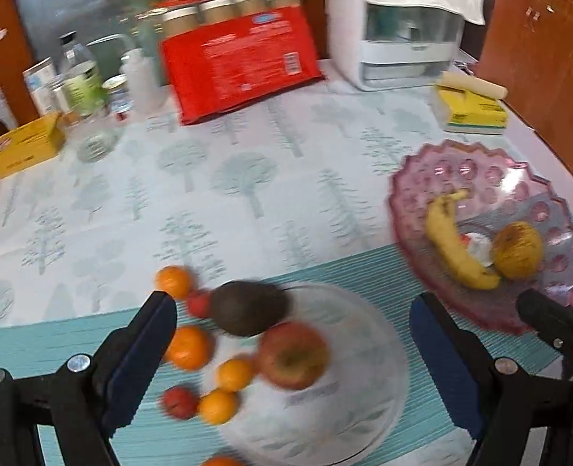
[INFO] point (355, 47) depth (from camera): 51.9 centimeters.
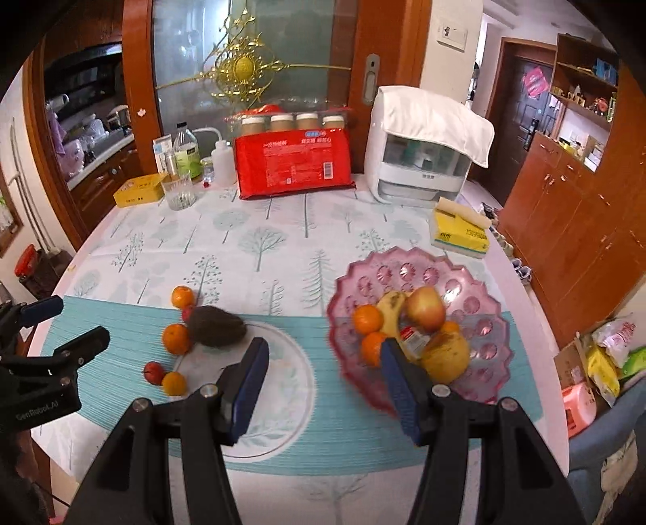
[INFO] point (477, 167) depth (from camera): 259.4 centimeters.
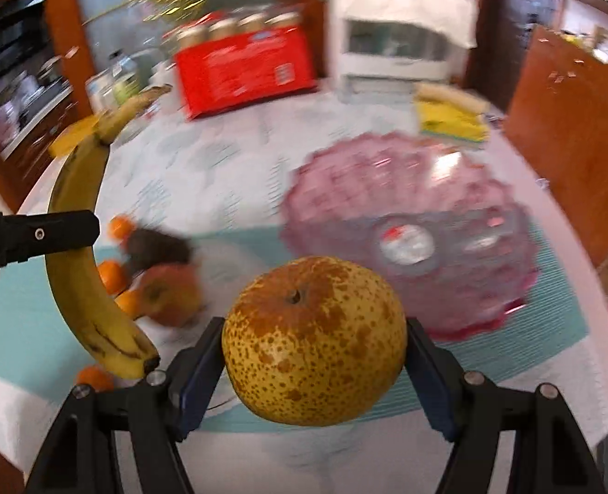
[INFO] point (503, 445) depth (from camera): 17.1 centimeters.
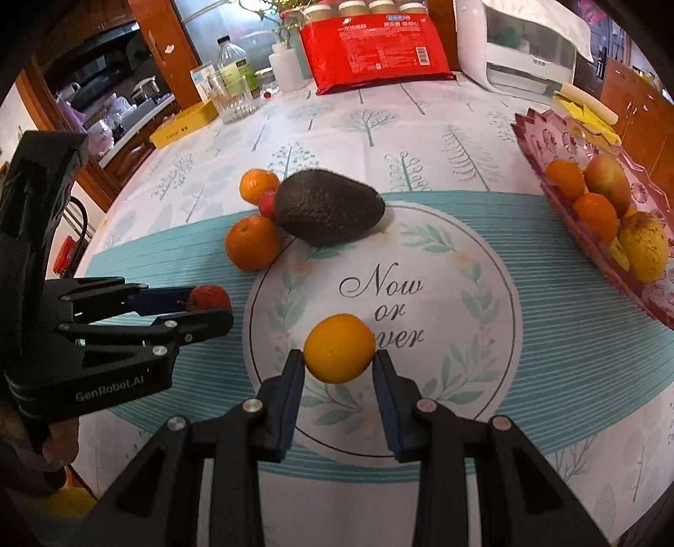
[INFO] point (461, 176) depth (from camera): 22.3 centimeters.
